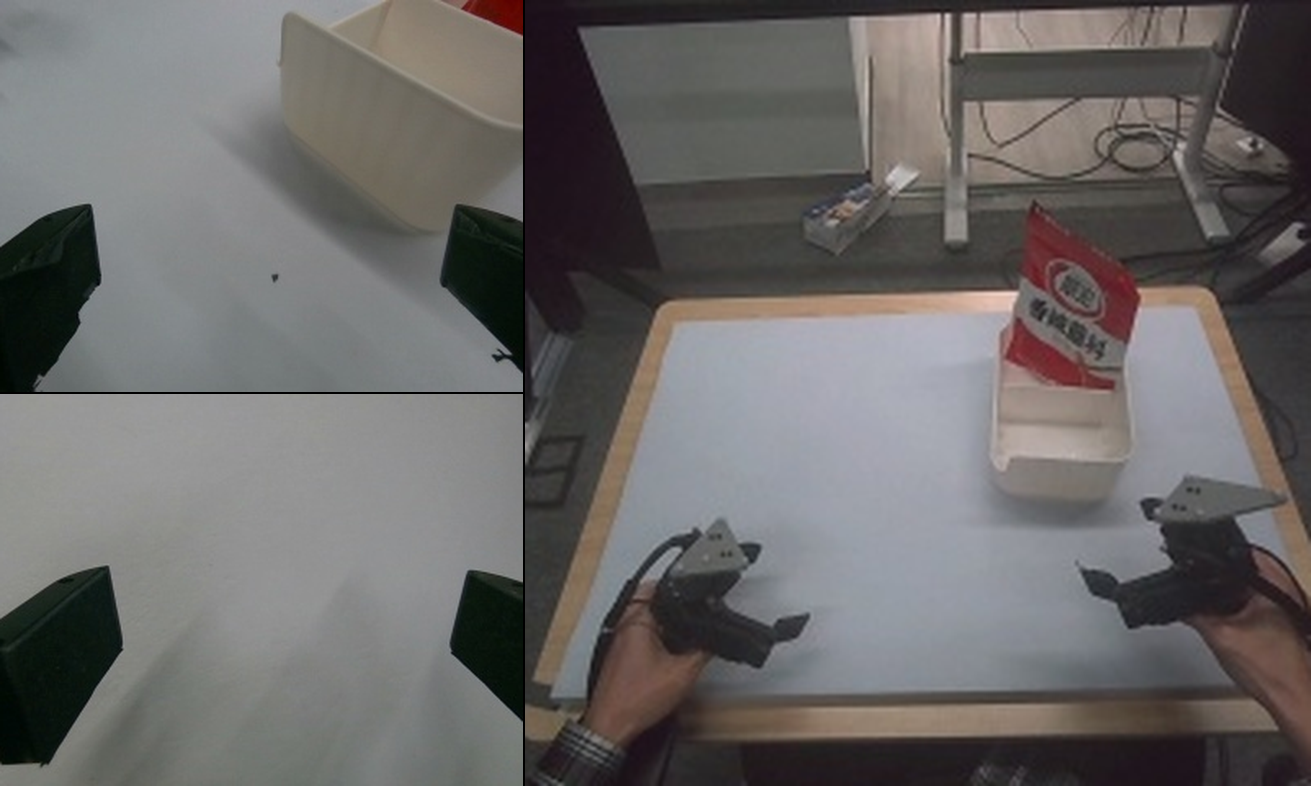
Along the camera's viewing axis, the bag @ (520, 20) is 23.9 centimeters out.
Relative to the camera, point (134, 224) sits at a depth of 21.0 centimeters.
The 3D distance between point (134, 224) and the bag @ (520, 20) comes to 27.7 centimeters.
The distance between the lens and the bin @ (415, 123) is 16.0 centimeters.
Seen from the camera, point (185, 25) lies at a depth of 33.6 centimeters.
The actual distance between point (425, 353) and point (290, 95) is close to 15.6 centimeters.
